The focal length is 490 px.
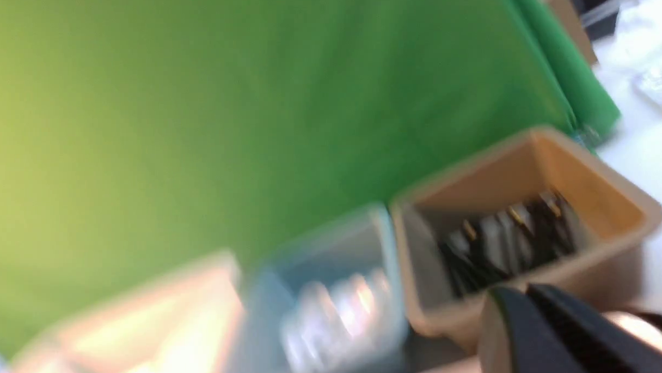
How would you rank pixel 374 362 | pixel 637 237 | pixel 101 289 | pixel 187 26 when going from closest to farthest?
1. pixel 637 237
2. pixel 374 362
3. pixel 187 26
4. pixel 101 289

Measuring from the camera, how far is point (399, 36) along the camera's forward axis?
0.627 m

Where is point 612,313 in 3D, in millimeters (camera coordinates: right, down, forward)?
(245, 111, 428)

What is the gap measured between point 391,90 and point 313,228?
241 mm

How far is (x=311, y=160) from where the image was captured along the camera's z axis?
0.707 meters

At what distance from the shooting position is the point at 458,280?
0.588 metres

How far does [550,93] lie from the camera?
65.2cm

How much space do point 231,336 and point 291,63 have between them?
0.353 metres

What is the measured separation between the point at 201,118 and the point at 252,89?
0.085m

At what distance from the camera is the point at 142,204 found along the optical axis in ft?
2.474

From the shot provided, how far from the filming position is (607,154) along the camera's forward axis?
637 millimetres

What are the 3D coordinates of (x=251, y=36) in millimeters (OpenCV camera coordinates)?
(-103, -193, 643)

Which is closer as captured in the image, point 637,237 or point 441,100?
point 637,237

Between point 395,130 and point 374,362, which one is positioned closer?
point 374,362

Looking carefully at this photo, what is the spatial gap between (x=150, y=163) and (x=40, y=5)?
0.796ft

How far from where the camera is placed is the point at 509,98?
2.156 ft

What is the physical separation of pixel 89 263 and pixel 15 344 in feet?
0.841

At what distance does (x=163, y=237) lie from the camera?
77.6cm

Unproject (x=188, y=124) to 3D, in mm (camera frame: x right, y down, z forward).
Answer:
(-199, -87, 697)

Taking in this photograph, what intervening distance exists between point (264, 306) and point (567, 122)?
479 millimetres

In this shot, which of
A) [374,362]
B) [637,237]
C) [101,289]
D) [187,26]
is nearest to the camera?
[637,237]

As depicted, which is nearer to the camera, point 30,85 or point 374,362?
point 374,362

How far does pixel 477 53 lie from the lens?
63.2 centimetres
